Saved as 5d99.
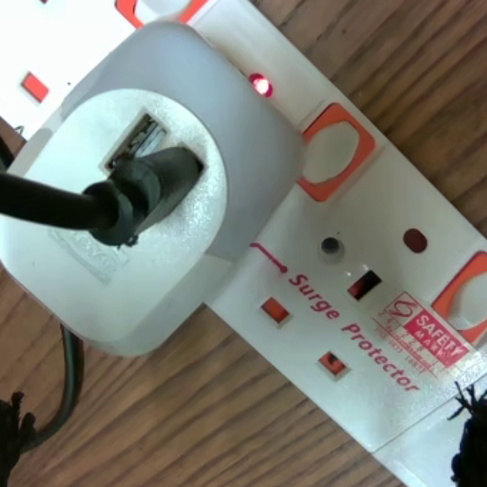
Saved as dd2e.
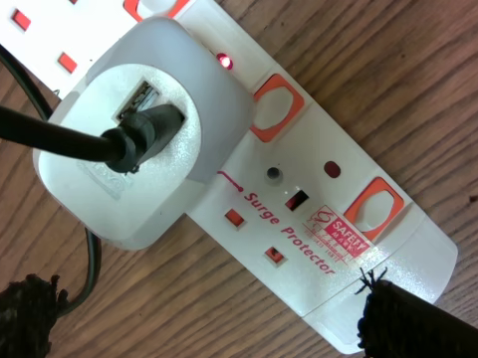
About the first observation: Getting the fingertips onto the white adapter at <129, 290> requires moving 2.3 cm left, 2.5 cm up and 1.1 cm forward.
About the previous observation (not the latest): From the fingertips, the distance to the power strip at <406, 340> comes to 5.3 cm.
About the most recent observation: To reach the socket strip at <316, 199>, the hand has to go right.
